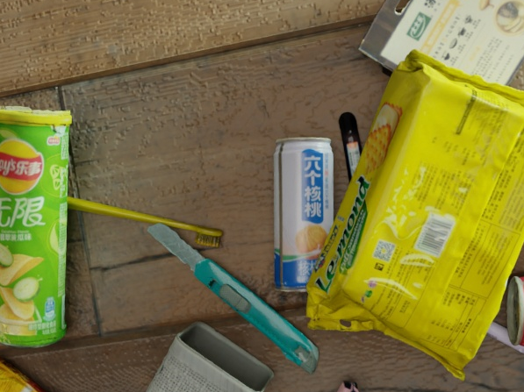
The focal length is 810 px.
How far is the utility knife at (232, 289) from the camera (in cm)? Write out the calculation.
Edge pixels: (155, 223), (317, 365)
Actual size parallel to the image plane ≈ 20.2 cm
Size in pixels = √((317 - 155)² + (365 - 223)²) = 215 px
Distance from the camera = focal length × actual size / size in pixels = 810 × 20.2 / 215 = 76.1 cm
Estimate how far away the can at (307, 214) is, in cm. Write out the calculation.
Edge pixels: (303, 137), (303, 290)
Actual size parallel to the image plane ≈ 13.7 cm
Size in pixels = 290 - 137 = 153 px
Distance from the camera = focal length × actual size / size in pixels = 810 × 13.7 / 153 = 72.5 cm
